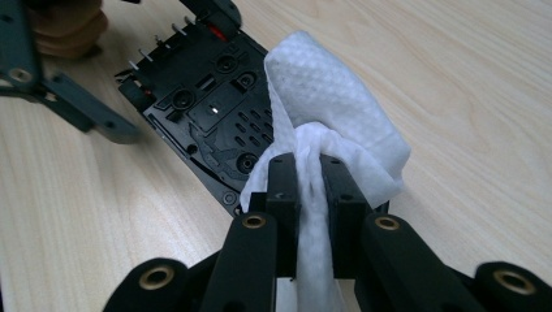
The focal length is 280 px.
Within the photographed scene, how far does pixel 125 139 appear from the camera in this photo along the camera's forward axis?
0.430ft

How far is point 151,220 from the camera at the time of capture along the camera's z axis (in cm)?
14.1

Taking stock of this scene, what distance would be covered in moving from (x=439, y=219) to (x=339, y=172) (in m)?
0.07

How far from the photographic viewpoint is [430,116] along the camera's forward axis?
0.519 ft

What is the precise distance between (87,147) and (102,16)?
9.4 cm

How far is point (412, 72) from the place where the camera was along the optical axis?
0.18 m

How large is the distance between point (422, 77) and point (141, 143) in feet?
0.57

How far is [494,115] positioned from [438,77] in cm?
3.7

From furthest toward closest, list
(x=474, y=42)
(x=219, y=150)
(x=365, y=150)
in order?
(x=474, y=42) > (x=219, y=150) > (x=365, y=150)

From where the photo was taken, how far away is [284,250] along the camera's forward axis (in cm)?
7.4

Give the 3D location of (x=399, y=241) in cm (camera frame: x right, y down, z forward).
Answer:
(2.6, 1.8, 6.0)

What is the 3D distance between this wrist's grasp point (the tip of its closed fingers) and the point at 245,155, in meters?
0.03

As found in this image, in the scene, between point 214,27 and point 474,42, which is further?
point 474,42

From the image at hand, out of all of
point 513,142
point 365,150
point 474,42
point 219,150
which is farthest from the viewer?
point 474,42

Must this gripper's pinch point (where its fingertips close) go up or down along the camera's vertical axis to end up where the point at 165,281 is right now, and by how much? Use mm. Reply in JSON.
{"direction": "down", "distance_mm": 17}

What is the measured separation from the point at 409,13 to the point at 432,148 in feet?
0.38

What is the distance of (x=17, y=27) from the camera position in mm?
123

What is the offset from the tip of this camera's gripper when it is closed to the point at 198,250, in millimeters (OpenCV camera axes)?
(-45, 38, 19)

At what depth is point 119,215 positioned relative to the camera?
144mm

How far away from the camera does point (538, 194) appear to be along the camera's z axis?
131mm

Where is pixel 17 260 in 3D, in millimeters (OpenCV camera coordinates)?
(-125, 51, 136)

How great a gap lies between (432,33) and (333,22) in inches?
2.67

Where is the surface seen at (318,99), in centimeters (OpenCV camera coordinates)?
(1.6, -2.1, 10.7)

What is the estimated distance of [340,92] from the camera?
102 millimetres

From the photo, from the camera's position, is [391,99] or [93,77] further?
[93,77]

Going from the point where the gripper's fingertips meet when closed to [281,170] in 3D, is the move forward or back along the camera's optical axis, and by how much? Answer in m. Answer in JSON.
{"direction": "back", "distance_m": 0.026}

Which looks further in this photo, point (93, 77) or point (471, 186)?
point (93, 77)
